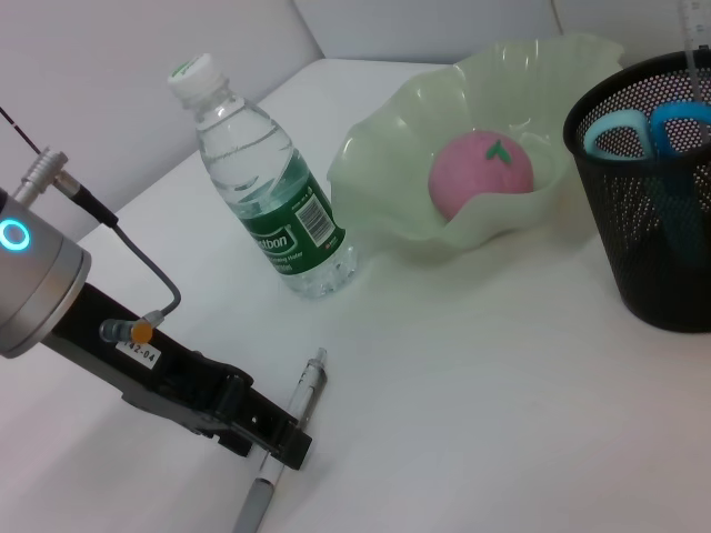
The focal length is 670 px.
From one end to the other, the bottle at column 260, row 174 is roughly 0.18 meters.
